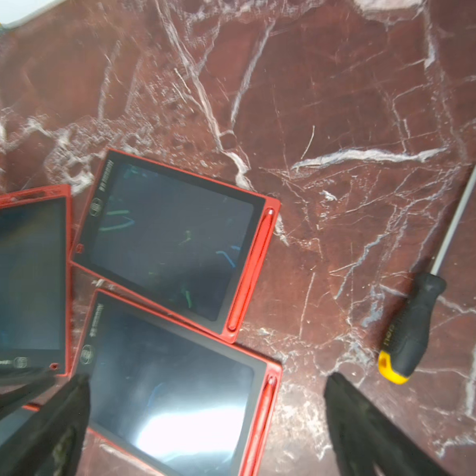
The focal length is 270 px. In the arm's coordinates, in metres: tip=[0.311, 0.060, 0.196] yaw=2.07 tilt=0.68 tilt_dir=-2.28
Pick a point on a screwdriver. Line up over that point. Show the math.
Screwdriver: at (416, 325)
Going straight down, the gripper lands at: (257, 320)
Error right in the picture ≈ 0.127 m
Error up in the picture ≈ 0.005 m
Picture right, in the arm's axes = (cos(yaw), sin(yaw)) = (cos(2.07), sin(2.07)) = (-0.479, 0.878)
Picture up, in the arm's axes = (-sin(yaw), cos(yaw)) = (-0.878, -0.479)
Move = error right · picture right + error up · picture up = 0.127 · (-0.479, 0.878) + 0.005 · (-0.878, -0.479) = (-0.065, 0.109) m
New position = tip + move = (0.311, 0.060) + (-0.065, 0.109) = (0.246, 0.169) m
Length of the move = √((-0.065)² + 0.109²) = 0.127 m
Lined up before the move (within 0.02 m)? 0.127 ≥ 0.02, so no
